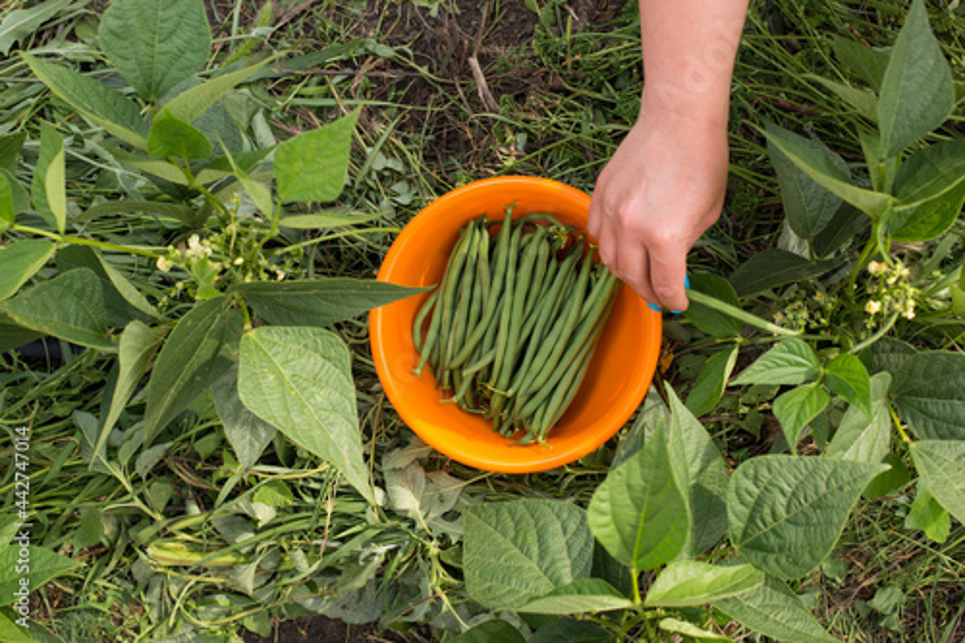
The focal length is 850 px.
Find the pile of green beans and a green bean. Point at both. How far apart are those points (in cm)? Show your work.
Pile of green beans: pixel (516, 321), depth ≈ 61.9 cm
Green bean: pixel (506, 315), depth ≈ 61.8 cm
Offset across the image ≈ 0.8 cm
Depth offset = 61.9 - 61.8 = 0.1 cm
Total distance = sqrt(offset across the image^2 + depth offset^2) = sqrt(0.8^2 + 0.1^2) = 0.8 cm
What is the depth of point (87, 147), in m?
0.68
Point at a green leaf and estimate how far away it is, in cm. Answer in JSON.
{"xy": [319, 300], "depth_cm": 47.9}
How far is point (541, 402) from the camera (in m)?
0.63
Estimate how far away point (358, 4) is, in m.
0.72
